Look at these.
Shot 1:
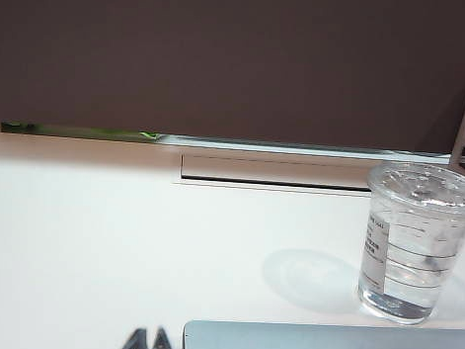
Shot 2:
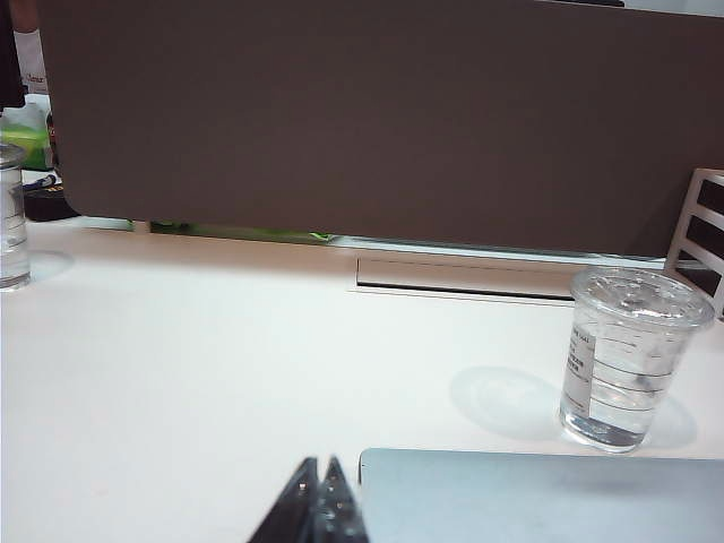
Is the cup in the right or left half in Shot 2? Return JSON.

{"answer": "right"}

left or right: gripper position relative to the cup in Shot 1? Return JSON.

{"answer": "left"}

